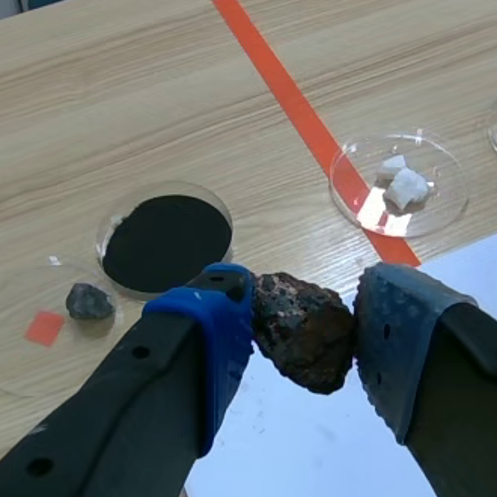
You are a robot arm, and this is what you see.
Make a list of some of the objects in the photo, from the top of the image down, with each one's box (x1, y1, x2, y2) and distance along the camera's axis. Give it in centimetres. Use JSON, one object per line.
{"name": "clear petri dish", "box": [330, 130, 468, 238], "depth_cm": 40.6}
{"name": "white rock", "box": [377, 155, 407, 181], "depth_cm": 39.0}
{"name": "white rock", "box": [384, 167, 429, 209], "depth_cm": 37.9}
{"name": "black powder dish", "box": [96, 182, 232, 298], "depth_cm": 38.6}
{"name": "dark gray rock", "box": [65, 283, 114, 321], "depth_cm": 34.5}

